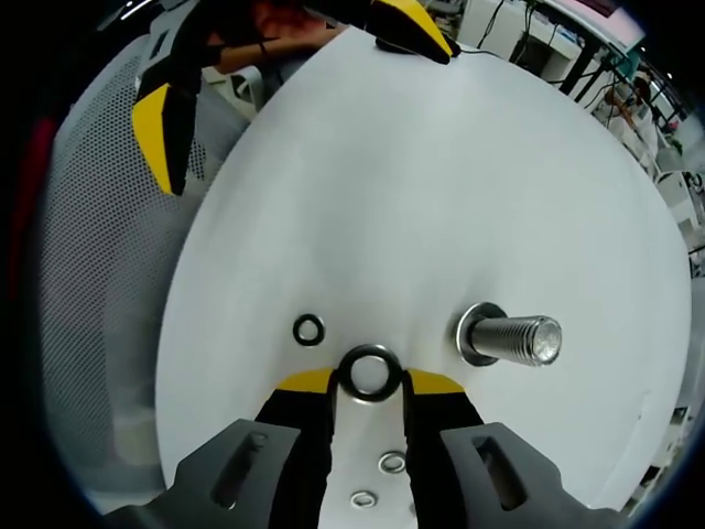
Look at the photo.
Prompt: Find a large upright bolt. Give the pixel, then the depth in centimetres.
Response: (508, 336), 7.9 cm

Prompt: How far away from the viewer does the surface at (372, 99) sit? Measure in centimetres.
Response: Approximately 16.8 cm.

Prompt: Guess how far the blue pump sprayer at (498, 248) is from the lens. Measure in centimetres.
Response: I don't see any blue pump sprayer in this image.

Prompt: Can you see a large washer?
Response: Yes.

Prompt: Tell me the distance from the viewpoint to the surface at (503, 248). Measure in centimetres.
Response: Approximately 13.6 cm.

